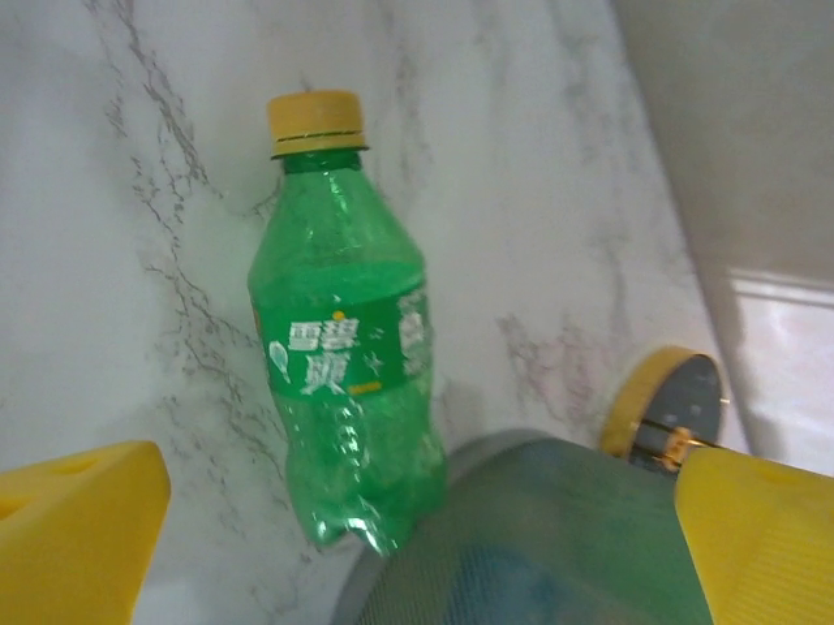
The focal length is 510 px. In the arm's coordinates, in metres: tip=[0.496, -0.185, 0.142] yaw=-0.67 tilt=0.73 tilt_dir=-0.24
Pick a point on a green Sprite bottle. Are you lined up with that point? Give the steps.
Green Sprite bottle: pixel (342, 365)
Spot straight below the gripper: (213, 330)
Gap right in the image ≈ 0.022 m
Gap up in the image ≈ -0.002 m
Image right, in the arm's axes = (cos(yaw), sin(yaw)) = (cos(-0.67), sin(-0.67)) = (0.784, -0.621)
Image up, in the arm's axes = (-sin(yaw), cos(yaw)) = (0.621, 0.784)
Move = gap right × image right + gap up × image up = 0.022 × (0.784, -0.621) + (-0.002) × (0.621, 0.784) = (0.016, -0.015) m
Target = tip + move = (0.496, -0.185) + (0.016, -0.015) = (0.512, -0.200) m
Length of the move = √(0.016² + (-0.015)²) = 0.022 m
Lined up (within 0.02 m)? 0.022 ≥ 0.02, so no
